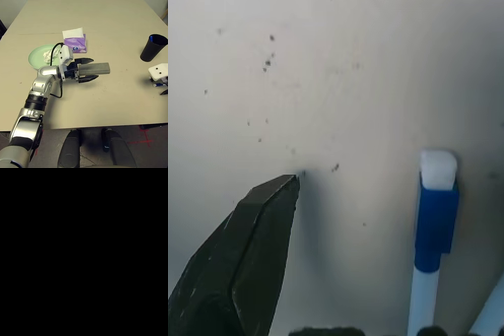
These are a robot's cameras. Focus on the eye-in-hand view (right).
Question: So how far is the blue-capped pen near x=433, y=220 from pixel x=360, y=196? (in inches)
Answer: 1.0 in

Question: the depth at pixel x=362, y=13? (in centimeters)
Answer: 10.2 cm

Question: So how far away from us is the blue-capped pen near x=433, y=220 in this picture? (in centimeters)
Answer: 12.2 cm

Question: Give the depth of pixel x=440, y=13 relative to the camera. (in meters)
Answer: 0.099 m

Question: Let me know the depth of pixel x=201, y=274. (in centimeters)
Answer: 8.2 cm

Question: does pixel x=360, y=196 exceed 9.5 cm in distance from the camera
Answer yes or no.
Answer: yes

